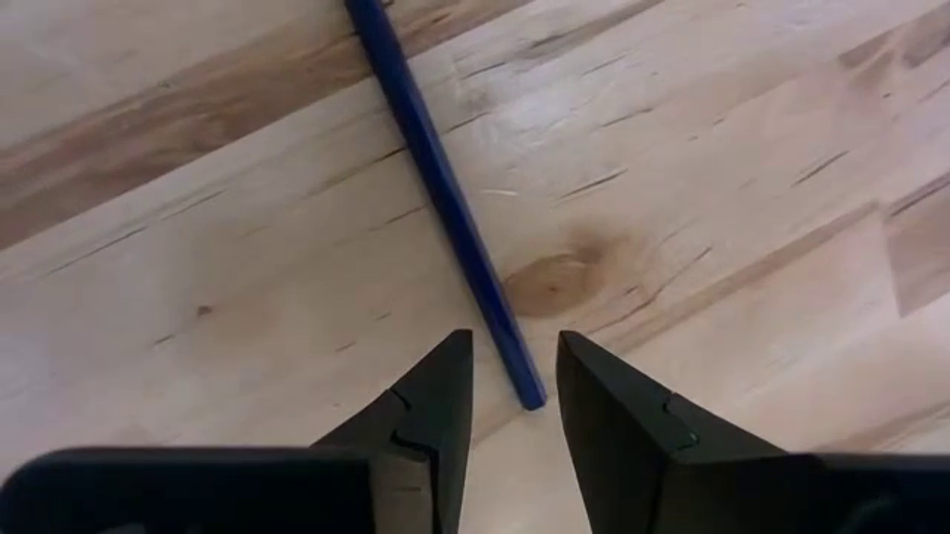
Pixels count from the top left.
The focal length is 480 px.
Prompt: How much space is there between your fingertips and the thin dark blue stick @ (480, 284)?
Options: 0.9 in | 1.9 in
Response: 0.9 in

